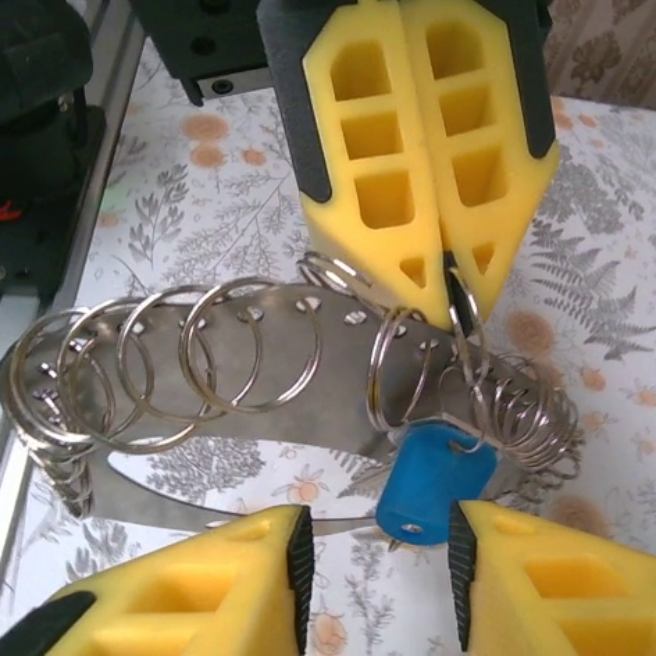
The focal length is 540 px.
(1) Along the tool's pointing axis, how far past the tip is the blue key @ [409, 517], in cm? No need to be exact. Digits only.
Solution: 2
